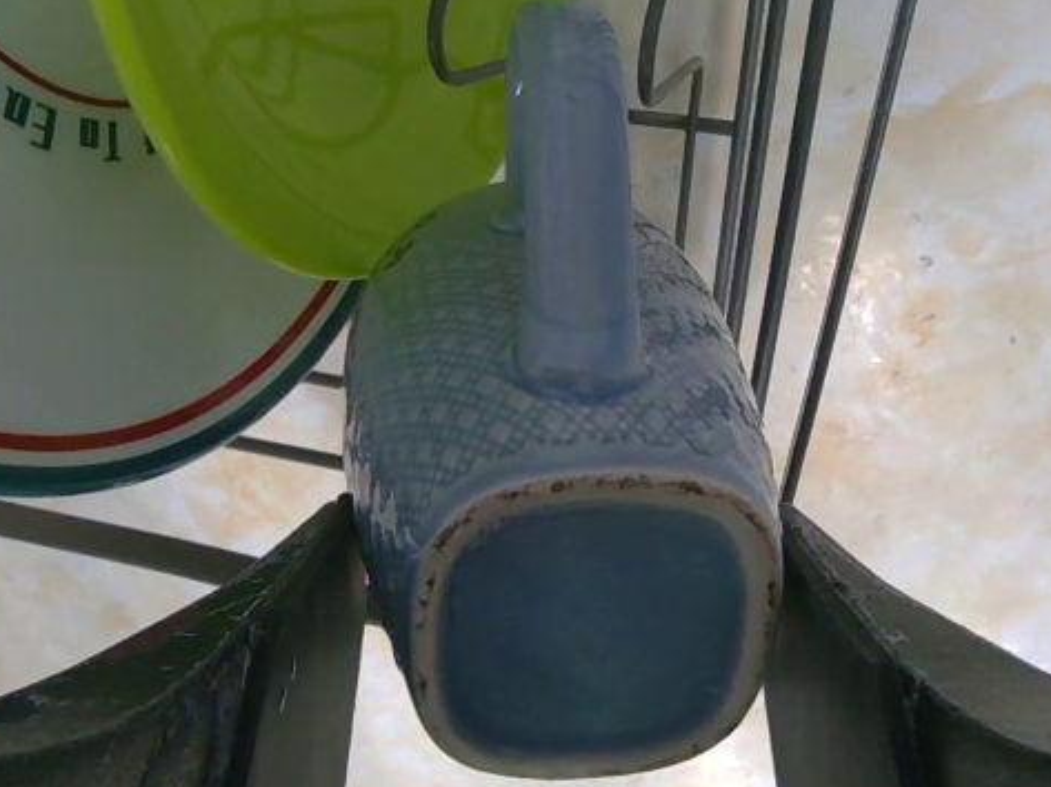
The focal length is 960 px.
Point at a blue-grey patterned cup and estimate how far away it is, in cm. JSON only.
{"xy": [556, 454], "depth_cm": 10.4}
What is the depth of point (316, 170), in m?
0.165
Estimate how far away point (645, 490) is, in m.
0.104
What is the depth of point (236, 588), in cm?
10.6
